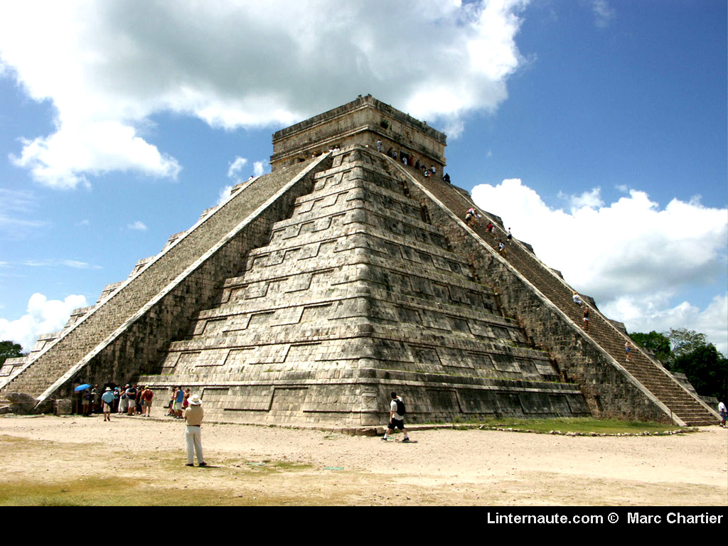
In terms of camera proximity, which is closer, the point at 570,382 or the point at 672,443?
the point at 672,443

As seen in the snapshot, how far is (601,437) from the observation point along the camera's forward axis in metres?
14.4

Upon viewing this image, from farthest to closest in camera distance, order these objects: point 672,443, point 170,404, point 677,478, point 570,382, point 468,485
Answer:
point 570,382
point 170,404
point 672,443
point 677,478
point 468,485

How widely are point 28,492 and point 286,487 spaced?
2.60 m

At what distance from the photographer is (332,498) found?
237 inches

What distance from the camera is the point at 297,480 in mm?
7297

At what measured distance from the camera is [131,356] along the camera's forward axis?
19.0m

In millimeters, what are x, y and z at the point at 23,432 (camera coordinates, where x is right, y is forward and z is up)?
(-7097, 12445, -3323)

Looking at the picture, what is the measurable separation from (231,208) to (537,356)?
1551 centimetres

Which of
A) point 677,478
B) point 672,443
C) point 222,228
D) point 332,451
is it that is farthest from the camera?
point 222,228

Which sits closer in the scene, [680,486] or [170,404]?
[680,486]

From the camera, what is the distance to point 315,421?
550 inches

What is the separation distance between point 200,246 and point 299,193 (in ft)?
15.5

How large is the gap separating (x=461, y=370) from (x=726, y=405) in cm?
2463

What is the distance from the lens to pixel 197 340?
62.7 feet

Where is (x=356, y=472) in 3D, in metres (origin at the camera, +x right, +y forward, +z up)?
(-0.10, 8.20, -2.74)

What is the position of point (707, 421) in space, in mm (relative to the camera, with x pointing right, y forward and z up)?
(11276, 19609, -4886)

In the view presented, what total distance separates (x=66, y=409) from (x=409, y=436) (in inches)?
404

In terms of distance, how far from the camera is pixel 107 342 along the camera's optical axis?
61.2 feet

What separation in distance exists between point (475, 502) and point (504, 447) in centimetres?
593

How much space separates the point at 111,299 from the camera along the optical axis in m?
22.5

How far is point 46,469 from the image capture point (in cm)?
756
